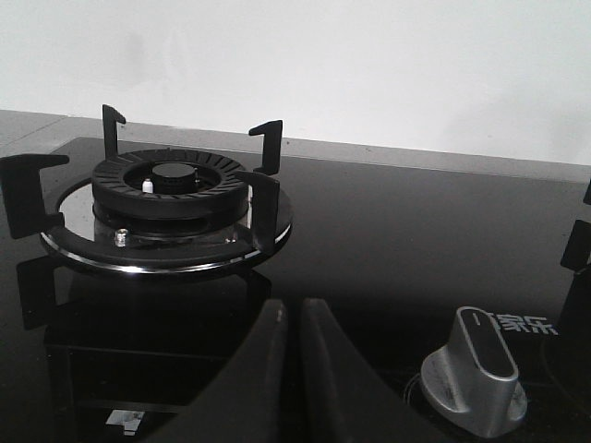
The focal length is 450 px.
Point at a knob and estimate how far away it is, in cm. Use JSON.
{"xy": [476, 370], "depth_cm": 17.2}
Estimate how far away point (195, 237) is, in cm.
29.6
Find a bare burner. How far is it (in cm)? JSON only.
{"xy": [167, 197], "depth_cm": 28.8}
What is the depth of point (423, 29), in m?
0.537
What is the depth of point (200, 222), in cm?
30.0
